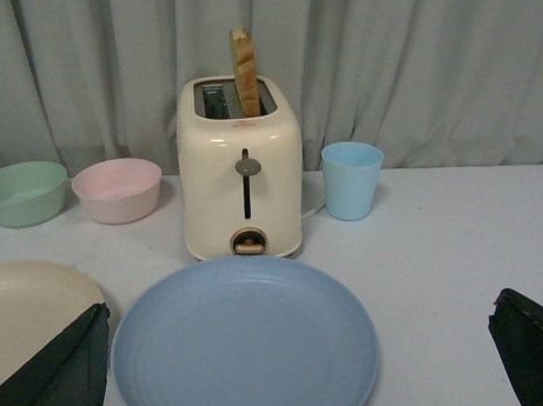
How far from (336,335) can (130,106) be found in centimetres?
40.9

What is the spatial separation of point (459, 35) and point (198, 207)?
0.421m

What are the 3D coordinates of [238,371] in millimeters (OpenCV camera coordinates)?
(-28, 143, 398)

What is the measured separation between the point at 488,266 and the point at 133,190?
46.8cm

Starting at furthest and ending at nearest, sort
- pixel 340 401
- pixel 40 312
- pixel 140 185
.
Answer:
pixel 140 185
pixel 40 312
pixel 340 401

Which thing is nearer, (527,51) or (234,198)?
(234,198)

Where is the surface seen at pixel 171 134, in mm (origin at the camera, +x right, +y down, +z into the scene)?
(-144, -98, 664)

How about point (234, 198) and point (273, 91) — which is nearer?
point (234, 198)

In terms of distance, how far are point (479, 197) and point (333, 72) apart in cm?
27.1

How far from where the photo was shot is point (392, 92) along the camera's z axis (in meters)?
0.662

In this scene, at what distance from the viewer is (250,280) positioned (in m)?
0.488

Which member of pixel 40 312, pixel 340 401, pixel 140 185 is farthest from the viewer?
pixel 140 185

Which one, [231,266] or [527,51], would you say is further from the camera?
[527,51]

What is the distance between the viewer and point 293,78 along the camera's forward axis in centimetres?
61.6

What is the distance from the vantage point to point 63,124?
25.62 inches

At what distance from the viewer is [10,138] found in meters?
0.648

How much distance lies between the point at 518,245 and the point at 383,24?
1.042 feet

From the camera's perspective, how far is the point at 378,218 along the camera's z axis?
624 millimetres

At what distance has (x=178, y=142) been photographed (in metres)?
0.491

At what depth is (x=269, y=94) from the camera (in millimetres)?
545

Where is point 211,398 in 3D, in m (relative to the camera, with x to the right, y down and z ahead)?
(-0.049, 0.157, 0.374)

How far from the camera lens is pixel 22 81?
60.3 cm

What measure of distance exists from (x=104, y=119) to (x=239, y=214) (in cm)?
28.7
